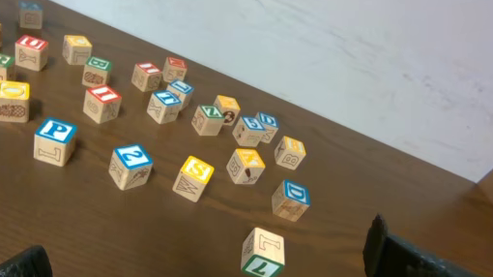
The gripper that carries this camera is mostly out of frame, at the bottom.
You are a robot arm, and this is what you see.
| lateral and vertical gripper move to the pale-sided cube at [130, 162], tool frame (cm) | left 7, then down 6 |
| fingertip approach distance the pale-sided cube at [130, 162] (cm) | 19 |
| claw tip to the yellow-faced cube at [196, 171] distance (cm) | 22 |
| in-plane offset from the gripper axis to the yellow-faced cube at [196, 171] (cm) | left 1, then down 8 |
